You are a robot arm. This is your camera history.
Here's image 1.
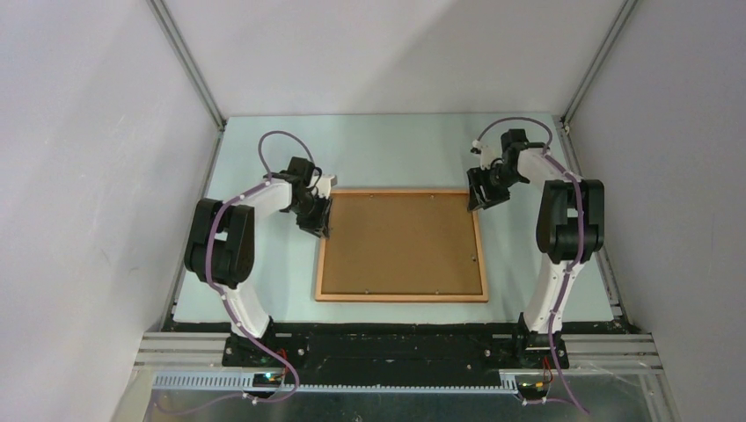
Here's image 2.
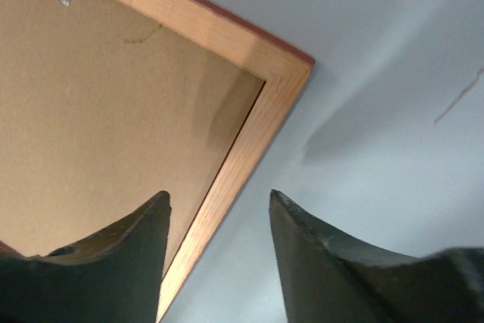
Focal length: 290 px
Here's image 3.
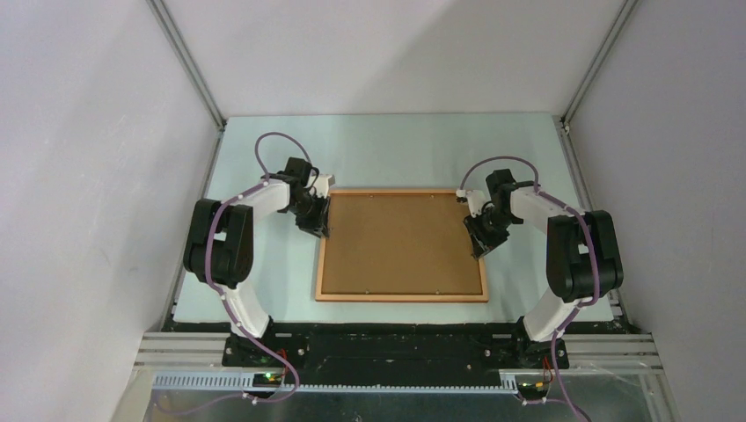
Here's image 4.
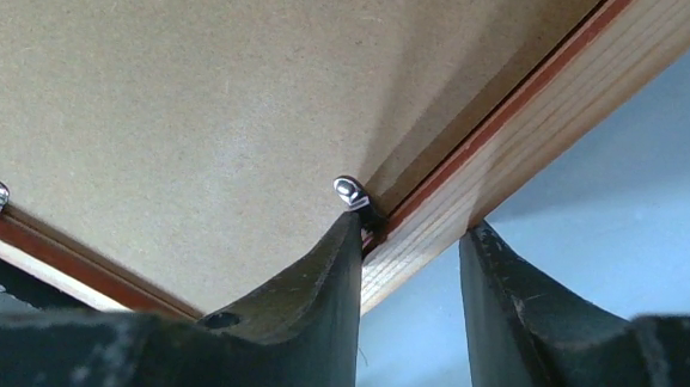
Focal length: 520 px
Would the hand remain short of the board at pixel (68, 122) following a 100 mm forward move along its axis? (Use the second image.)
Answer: No
